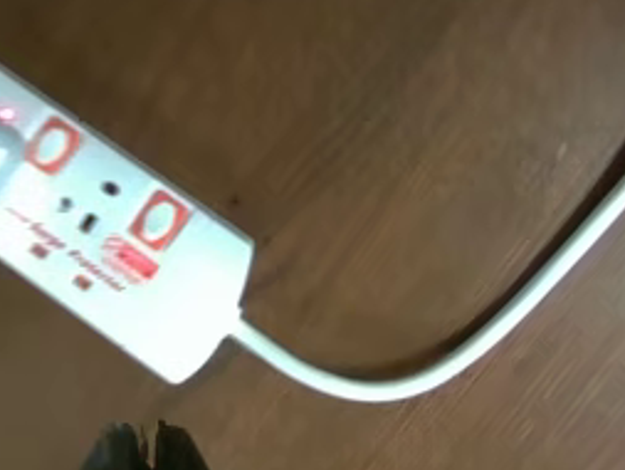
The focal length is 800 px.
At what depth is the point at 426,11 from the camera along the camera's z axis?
13.43 inches

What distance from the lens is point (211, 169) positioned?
1.145 feet

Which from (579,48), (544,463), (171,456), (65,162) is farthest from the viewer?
(544,463)

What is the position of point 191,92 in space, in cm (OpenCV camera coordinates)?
(-5.3, -6.2, 34.5)

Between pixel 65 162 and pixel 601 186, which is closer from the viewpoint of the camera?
pixel 65 162

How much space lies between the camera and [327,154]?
1.143 feet

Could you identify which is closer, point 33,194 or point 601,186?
point 33,194

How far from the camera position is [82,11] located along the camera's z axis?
13.39 inches

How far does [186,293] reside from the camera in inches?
12.91

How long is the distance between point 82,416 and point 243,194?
0.420 ft

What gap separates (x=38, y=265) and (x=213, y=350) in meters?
0.08

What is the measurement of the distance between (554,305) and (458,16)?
4.92 inches

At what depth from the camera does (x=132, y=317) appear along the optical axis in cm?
33.0

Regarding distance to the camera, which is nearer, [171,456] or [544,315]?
[171,456]

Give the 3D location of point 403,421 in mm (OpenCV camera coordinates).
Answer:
(37, 79, 365)

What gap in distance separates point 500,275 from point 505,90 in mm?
76

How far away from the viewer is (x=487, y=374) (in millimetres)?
362

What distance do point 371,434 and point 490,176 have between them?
12.1 cm

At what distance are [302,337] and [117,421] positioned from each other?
94mm

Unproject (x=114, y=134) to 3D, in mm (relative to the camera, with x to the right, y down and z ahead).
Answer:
(-88, -44, 347)

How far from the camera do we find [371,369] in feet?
1.19

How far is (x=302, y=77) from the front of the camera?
34.4cm

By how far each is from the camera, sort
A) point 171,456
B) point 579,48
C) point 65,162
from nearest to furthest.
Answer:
point 171,456, point 65,162, point 579,48
